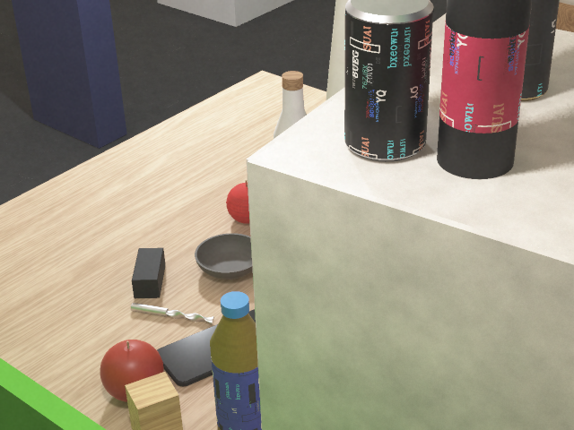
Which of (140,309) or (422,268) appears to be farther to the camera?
(140,309)

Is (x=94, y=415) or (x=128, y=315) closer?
(x=94, y=415)

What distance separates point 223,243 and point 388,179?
0.690 metres

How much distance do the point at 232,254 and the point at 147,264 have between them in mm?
130

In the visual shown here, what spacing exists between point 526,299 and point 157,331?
0.688 meters

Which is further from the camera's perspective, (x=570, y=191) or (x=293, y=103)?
(x=293, y=103)

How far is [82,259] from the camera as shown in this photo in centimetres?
142.7

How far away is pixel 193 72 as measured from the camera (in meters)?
3.698

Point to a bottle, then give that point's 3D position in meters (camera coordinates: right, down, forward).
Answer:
(236, 365), at (-0.054, 0.160, 1.044)

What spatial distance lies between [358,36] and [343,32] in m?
0.413

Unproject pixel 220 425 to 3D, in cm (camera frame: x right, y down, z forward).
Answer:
(-7.5, 23.8, 111.0)

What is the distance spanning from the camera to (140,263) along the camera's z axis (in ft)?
4.458

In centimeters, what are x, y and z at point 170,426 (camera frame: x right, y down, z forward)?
(-13.0, 23.8, 110.5)

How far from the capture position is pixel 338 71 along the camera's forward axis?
1.164 meters

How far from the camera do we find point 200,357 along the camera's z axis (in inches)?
48.29

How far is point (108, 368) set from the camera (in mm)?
1143

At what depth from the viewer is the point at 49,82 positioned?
323.1 centimetres

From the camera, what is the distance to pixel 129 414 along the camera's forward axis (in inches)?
44.34
